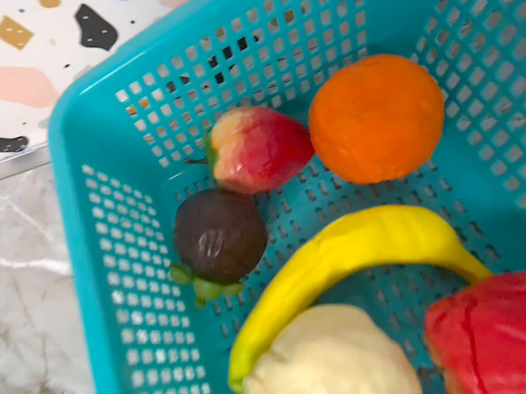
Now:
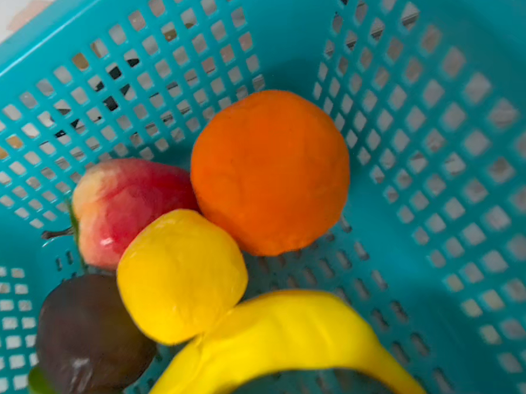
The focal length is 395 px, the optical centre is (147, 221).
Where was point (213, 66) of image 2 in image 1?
[330, 37]
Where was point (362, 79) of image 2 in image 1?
[460, 45]
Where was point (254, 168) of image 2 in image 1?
[371, 108]
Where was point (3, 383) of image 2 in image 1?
[153, 270]
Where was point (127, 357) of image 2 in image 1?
[260, 249]
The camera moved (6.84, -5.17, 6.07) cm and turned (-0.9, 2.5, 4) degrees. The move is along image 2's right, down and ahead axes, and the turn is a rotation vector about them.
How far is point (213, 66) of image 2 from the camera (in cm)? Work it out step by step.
Same point in image 1: (330, 37)
Lens distortion: small, but non-square pixels can throw off triangulation
Estimated depth: about 20.8 cm
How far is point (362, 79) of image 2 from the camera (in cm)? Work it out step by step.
Same point in image 1: (460, 45)
Lens distortion: small, but non-square pixels can throw off triangulation
Estimated depth: about 17.0 cm
